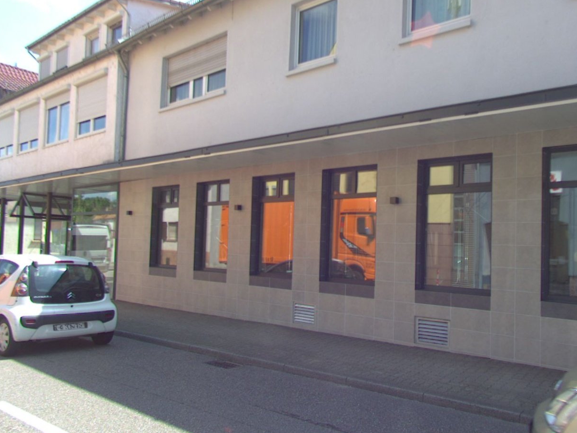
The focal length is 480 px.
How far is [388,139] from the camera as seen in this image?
7.41 m

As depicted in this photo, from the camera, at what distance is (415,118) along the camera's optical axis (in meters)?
5.92

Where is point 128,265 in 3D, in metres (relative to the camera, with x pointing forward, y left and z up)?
(12.82, 4.19, -1.26)

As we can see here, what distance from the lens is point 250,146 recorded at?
26.3 feet

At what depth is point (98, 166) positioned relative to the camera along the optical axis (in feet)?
45.6

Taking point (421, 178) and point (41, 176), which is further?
point (41, 176)

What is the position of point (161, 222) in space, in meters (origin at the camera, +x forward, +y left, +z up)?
(12.55, 3.26, -0.17)

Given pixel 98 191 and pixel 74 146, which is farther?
pixel 98 191

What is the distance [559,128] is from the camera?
5.96m

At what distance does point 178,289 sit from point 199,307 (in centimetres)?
90

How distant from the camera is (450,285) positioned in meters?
7.20

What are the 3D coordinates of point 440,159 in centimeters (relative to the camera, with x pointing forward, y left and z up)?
(727, -236, 85)

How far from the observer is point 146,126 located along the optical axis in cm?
1281

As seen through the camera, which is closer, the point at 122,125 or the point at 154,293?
the point at 154,293

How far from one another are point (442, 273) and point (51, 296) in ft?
18.8

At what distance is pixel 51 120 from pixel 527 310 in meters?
16.1

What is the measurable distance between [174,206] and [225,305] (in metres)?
3.11

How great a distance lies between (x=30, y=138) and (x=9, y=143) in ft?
6.82

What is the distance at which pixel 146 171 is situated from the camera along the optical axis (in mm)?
12500

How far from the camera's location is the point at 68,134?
1530 centimetres

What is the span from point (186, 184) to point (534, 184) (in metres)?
7.70

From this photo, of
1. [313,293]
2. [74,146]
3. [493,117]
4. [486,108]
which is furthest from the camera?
[74,146]

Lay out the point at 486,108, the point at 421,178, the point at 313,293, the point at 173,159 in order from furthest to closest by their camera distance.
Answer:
the point at 173,159, the point at 313,293, the point at 421,178, the point at 486,108
